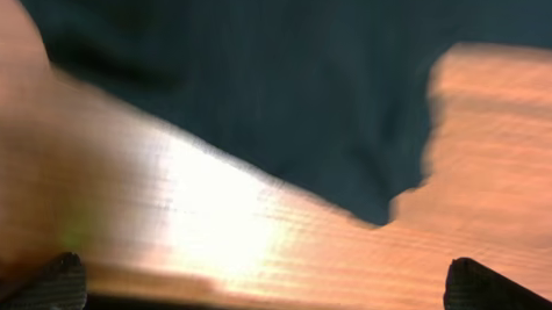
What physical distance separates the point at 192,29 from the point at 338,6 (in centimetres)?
6.7

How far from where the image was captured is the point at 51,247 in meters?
0.204

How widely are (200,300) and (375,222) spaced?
118mm

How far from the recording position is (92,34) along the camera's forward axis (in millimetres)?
160

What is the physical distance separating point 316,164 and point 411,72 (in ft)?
0.220

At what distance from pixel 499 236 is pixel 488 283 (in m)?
0.196

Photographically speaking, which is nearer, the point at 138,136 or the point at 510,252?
the point at 138,136

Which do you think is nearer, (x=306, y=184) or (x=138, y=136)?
(x=138, y=136)

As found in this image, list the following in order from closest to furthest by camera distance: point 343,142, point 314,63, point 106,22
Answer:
point 106,22, point 314,63, point 343,142

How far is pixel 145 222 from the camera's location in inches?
8.10

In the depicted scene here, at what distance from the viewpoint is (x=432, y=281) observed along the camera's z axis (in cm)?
25.8

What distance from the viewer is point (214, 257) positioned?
0.729ft

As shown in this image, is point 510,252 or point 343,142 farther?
point 510,252

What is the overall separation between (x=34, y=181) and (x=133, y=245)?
61 millimetres

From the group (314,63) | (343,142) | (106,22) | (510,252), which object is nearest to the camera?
(106,22)

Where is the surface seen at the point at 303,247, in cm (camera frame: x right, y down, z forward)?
(1.7, 5.6, 22.9)

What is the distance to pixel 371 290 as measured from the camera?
0.253m

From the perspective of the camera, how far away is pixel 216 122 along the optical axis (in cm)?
18.6

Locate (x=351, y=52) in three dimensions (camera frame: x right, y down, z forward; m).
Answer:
(0.036, -0.049, 0.180)

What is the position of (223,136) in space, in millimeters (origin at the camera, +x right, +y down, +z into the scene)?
(-26, -9, 190)

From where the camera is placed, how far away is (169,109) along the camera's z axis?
18.0 cm

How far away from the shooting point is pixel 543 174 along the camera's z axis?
0.755 feet
